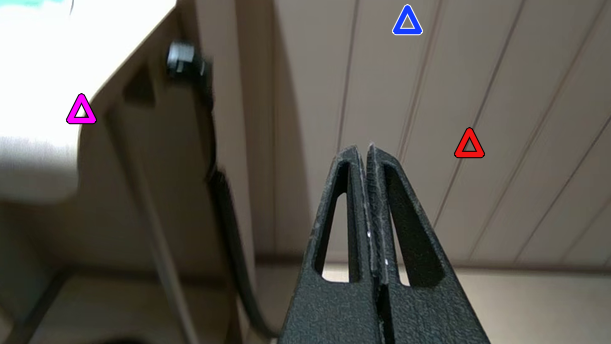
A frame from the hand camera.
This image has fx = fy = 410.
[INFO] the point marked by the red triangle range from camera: 77.5 centimeters
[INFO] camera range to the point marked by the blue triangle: 60.4 centimeters
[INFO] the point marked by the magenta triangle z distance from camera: 25.6 centimeters
